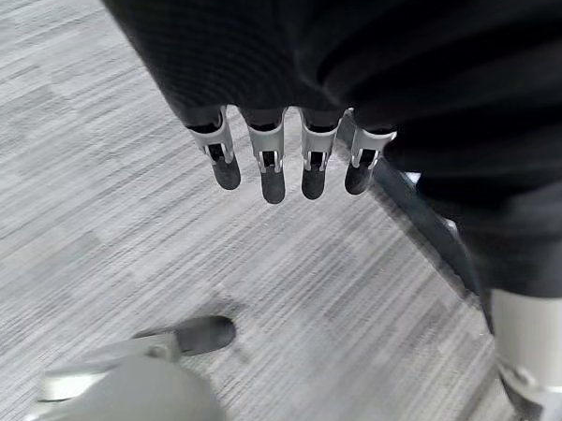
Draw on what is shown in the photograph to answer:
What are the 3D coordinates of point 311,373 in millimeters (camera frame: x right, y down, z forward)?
(56, 302, 521)

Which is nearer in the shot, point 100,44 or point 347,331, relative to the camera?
point 347,331

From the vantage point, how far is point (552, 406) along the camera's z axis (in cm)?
7.1

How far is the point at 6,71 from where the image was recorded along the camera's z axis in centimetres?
59.4

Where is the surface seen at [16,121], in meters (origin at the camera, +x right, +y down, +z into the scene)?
(-0.489, -0.164, 0.572)

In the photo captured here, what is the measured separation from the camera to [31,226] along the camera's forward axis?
523 mm

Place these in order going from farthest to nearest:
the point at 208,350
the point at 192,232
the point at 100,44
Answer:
the point at 100,44, the point at 192,232, the point at 208,350

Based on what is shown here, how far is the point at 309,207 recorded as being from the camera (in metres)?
0.623

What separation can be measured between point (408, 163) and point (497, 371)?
74.1cm

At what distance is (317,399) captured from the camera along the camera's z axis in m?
0.509

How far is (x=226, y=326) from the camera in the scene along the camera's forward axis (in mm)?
497

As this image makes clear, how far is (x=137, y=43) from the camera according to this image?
71 millimetres

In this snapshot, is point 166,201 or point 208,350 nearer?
point 208,350

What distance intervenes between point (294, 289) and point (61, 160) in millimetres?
497

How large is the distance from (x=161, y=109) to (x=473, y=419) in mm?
885

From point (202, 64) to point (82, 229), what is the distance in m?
0.574

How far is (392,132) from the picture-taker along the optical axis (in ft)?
0.436

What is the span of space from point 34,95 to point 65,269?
34.5 cm

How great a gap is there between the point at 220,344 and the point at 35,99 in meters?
0.579

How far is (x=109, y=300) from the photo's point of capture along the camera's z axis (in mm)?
506

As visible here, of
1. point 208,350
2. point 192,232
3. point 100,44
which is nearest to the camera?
point 208,350

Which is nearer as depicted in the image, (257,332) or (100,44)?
(257,332)

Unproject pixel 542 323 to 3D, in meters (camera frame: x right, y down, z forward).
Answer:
(0.062, 0.027, 0.066)
